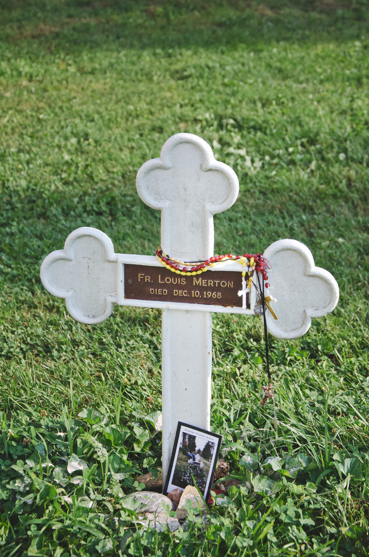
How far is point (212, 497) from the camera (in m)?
2.595
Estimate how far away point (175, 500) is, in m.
2.586
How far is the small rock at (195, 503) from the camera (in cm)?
254.6
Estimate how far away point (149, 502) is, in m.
2.548
